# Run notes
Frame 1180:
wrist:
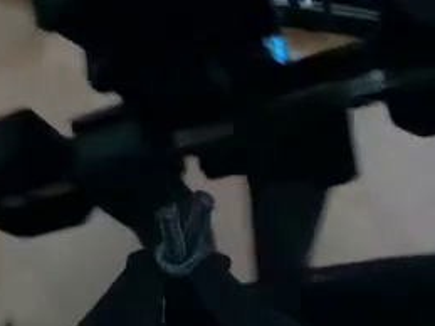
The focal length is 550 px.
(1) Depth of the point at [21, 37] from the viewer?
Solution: 40.7 centimetres
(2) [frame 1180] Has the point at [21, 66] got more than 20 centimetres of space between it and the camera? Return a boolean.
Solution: true
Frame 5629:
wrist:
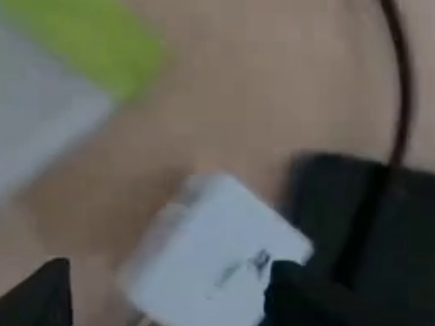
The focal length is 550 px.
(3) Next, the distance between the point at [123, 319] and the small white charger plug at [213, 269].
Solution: 3.4 centimetres
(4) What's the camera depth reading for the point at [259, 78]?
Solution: 17.4 centimetres
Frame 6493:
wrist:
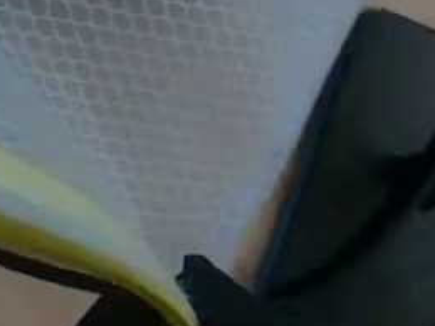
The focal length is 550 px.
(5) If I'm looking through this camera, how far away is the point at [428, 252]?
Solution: 19.4 centimetres
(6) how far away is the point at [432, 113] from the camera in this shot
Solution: 18.7 centimetres
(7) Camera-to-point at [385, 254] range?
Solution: 18.5 centimetres
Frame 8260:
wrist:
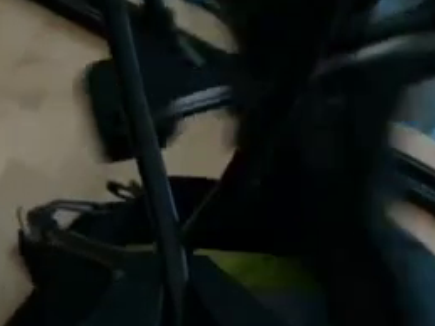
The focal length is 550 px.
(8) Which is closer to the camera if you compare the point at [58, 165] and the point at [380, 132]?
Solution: the point at [380, 132]
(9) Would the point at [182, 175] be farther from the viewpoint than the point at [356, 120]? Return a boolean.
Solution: true
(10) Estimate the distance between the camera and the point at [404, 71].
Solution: 21.4 centimetres
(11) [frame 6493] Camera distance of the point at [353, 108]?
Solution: 17.5 centimetres
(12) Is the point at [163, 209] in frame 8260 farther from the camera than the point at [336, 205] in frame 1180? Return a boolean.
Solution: false
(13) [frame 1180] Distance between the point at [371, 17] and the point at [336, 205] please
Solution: 26.7 centimetres
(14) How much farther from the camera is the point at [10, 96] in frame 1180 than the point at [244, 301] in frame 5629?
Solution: 19.6 centimetres
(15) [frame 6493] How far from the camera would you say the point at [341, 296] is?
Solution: 18.1 centimetres
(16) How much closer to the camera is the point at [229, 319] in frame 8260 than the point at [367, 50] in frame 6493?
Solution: 9.8 centimetres
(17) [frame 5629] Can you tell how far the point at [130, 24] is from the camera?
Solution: 16.0 centimetres
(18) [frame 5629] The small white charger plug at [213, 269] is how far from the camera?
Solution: 15.2 centimetres
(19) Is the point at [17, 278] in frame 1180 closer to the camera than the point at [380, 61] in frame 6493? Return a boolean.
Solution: false
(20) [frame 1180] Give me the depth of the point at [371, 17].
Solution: 55.8 centimetres
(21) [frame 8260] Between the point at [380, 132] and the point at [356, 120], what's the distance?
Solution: 1.0 centimetres
